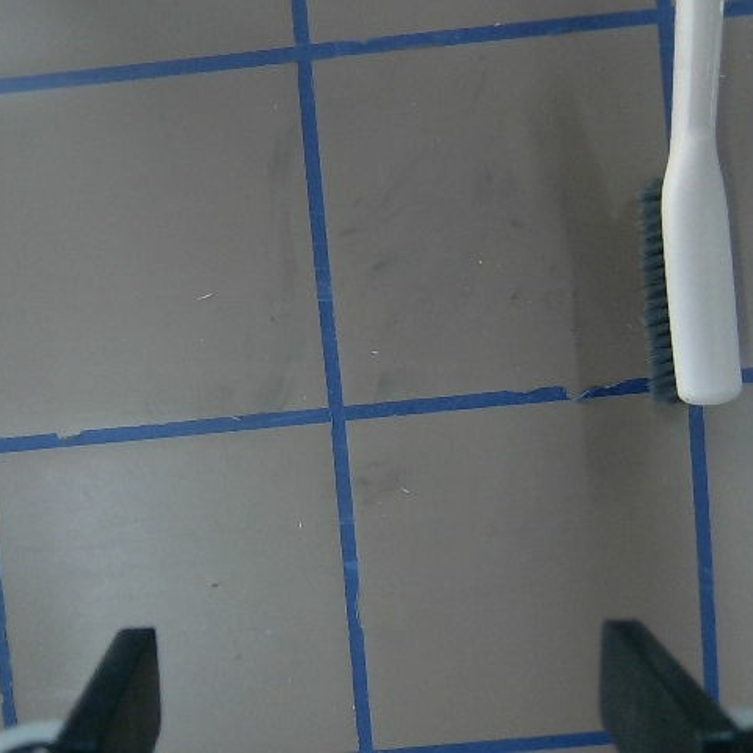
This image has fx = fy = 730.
> You're trying to reach the brush near 686,218. Move left or right?
right
> what is distance of the brush near 686,218 to the camera
Report lengths in cm. Number only.
41.9
